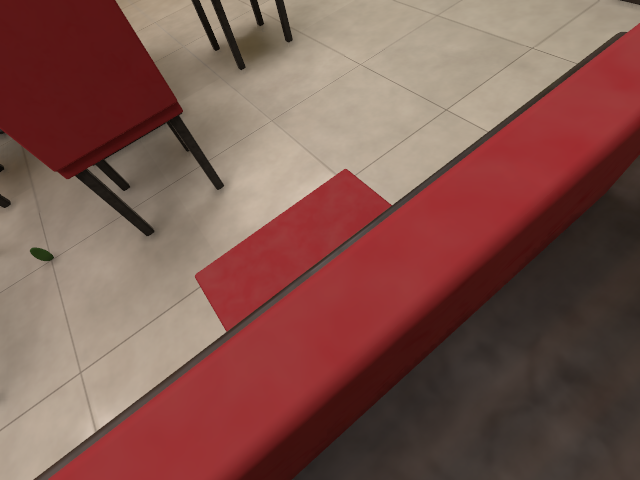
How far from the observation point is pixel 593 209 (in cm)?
30.7

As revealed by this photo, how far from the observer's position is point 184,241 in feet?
4.447

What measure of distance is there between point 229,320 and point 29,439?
982 millimetres

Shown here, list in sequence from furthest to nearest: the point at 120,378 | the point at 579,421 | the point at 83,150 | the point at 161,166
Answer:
the point at 161,166, the point at 120,378, the point at 83,150, the point at 579,421

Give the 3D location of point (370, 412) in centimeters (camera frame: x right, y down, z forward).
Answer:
(3.9, 13.5, 25.3)

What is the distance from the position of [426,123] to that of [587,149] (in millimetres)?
1424

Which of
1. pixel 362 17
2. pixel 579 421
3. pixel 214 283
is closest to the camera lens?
pixel 579 421

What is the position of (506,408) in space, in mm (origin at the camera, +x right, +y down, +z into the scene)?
(137, 124, 238)

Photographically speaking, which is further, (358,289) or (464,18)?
(464,18)

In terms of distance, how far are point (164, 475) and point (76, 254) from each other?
1.653m

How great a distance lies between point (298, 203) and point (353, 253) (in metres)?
0.619

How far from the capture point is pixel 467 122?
4.654ft

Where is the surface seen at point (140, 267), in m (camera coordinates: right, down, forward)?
(-0.735, 0.113, 1.326)

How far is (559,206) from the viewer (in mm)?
177

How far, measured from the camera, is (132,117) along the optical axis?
1032 millimetres

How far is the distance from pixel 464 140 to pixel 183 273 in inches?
50.27

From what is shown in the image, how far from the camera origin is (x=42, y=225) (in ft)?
5.142

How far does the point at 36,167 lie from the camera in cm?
183.2

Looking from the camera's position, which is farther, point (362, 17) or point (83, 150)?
point (362, 17)

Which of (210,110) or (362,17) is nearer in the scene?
(210,110)

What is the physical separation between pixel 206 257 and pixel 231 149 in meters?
0.609

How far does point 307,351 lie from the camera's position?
0.137m

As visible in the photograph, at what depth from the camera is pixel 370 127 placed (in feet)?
4.961
